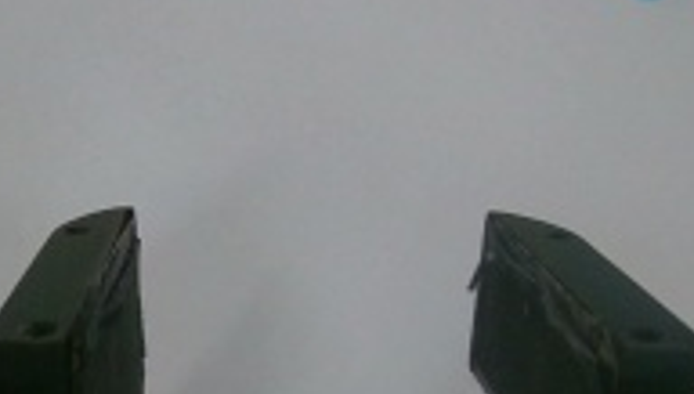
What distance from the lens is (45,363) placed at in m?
0.072

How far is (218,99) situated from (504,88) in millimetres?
71

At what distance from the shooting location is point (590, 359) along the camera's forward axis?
0.083 metres

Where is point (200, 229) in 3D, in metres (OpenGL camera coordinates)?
(-0.031, -0.007, -0.162)

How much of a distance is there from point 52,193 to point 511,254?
0.097 meters

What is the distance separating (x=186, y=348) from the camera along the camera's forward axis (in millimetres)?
150

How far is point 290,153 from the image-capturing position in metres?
0.177

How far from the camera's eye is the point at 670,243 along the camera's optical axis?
0.196 m

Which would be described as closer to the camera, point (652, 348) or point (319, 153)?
point (652, 348)

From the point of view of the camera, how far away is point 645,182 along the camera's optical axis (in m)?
0.202

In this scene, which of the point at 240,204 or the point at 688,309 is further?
the point at 688,309

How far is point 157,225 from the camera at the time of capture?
160 mm

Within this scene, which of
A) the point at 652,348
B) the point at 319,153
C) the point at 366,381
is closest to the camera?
the point at 652,348

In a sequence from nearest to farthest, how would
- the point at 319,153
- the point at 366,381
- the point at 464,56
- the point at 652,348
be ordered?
the point at 652,348 → the point at 366,381 → the point at 319,153 → the point at 464,56

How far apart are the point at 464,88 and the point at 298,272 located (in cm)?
6.6

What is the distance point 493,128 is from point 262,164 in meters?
0.058

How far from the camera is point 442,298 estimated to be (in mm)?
172

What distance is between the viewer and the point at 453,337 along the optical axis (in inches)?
6.63

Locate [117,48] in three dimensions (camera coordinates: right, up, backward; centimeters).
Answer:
(-5.2, 3.3, -17.5)

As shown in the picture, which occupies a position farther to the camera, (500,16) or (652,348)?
(500,16)

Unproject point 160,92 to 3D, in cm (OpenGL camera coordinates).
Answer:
(-4.2, 2.3, -17.4)

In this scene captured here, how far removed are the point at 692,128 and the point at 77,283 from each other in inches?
6.95

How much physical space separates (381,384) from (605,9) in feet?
0.407
